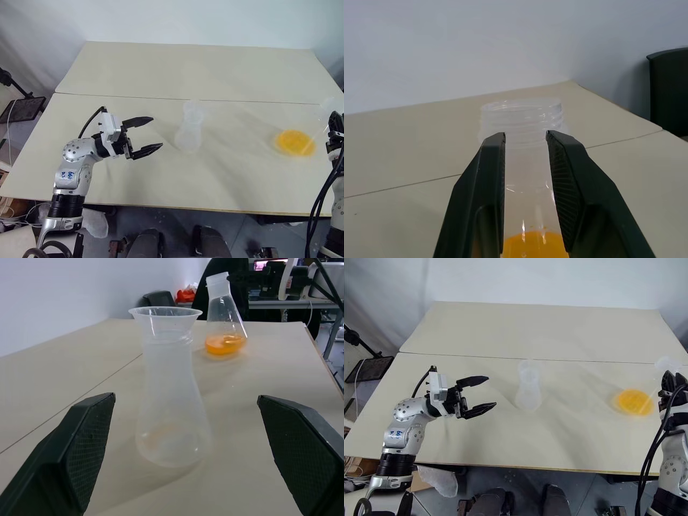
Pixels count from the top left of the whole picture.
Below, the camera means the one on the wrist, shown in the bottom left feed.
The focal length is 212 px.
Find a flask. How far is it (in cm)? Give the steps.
Pixel: (224, 324)
Edge pixels: (226, 272), (226, 353)
Apparent size = 353 - 272 = 81 px
Real size ≈ 15.7 cm
Distance from the camera = focal length × real size / apparent size = 212 × 15.7 / 81 = 41.1 cm
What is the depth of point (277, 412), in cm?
8.4
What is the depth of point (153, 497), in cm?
18.8
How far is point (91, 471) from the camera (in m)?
0.071
